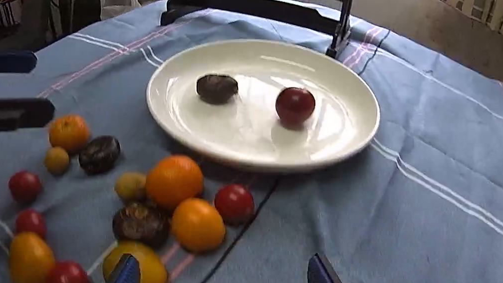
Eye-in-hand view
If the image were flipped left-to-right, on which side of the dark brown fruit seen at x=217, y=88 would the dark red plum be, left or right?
left
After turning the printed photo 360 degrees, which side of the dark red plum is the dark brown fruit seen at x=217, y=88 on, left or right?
left
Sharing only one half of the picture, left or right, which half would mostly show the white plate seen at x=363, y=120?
right
